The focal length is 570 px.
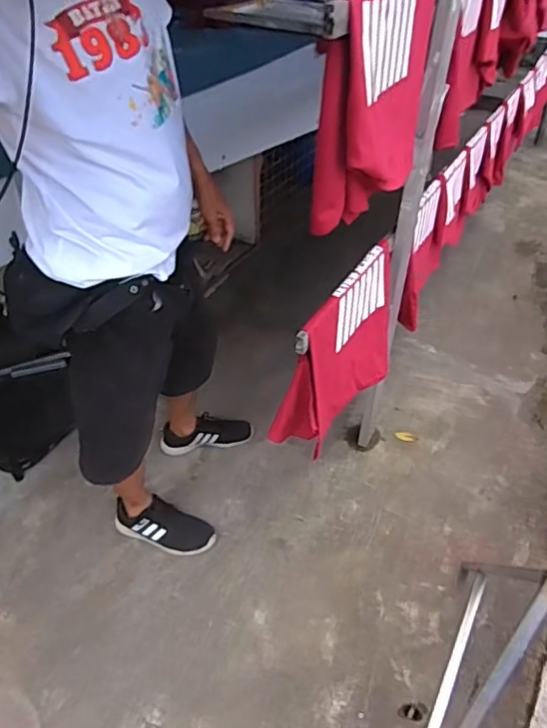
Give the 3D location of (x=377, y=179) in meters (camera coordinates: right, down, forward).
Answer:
(0.174, -0.308, 0.940)

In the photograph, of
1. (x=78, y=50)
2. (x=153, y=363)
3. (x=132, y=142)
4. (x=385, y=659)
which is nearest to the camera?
(x=78, y=50)

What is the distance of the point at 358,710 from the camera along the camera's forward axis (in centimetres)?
120.8

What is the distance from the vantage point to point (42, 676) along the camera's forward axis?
1246mm

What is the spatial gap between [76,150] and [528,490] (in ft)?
4.699

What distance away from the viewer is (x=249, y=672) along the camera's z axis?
1258mm

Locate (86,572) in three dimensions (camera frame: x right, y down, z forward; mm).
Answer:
(-463, 518, 1429)

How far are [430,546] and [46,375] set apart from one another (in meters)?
1.282

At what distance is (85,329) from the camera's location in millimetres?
952

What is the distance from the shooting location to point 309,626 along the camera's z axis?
52.57 inches

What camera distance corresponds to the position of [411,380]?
6.225 ft

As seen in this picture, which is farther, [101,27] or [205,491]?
[205,491]

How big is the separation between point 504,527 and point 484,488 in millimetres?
137

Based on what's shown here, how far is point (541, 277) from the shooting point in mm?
2430

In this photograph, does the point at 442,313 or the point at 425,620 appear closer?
the point at 425,620

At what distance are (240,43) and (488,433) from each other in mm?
1611

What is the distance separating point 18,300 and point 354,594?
1.012 metres

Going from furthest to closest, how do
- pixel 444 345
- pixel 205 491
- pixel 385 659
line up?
pixel 444 345, pixel 205 491, pixel 385 659

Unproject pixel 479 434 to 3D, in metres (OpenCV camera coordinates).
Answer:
(0.643, 0.219, 1.770)

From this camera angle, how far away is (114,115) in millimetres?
832

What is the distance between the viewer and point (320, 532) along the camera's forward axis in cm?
152.0

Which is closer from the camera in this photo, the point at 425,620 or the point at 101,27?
the point at 101,27

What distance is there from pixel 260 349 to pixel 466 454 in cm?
70.0
